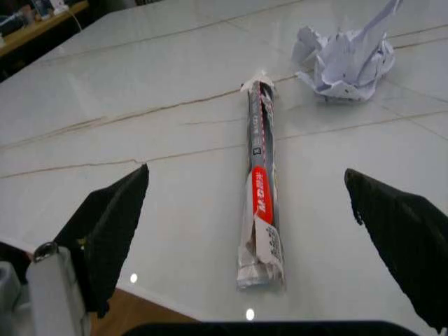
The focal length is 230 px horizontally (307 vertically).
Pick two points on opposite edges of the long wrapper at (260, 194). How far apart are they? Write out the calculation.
Real span ≈ 19.2 cm
Edge pixels: (260, 75), (260, 283)
Span in the image = 283 - 75 = 208 px
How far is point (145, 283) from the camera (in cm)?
18.5
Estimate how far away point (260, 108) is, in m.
0.24
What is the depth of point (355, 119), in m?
0.24
